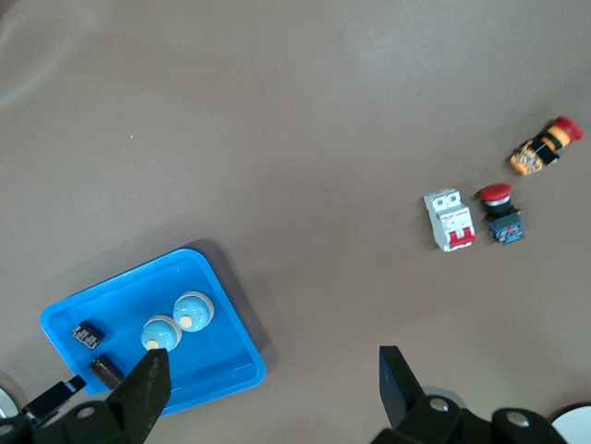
Q: Taking 880 mm as the threshold, is the spot at (x=372, y=287) beyond it from the camera?
A: nope
Q: Taking 200 mm as the threshold, is the spot at (x=575, y=75) beyond it from the camera?
A: yep
Q: Taking 1100 mm as the threshold, is the spot at (x=191, y=209) beyond it from the camera?
A: nope
Q: Taking 320 mm as the threshold, is the spot at (x=134, y=342) beyond it from the camera?
A: yep
Q: Taking 900 mm as the threshold, is the spot at (x=276, y=266) beyond it from the camera?
A: nope
Q: Taking 1000 mm as the threshold, is the spot at (x=552, y=275) beyond it from the camera?
A: nope
Q: What's the distance to the spot at (x=56, y=110) from the camera position, in mm?
A: 525 mm
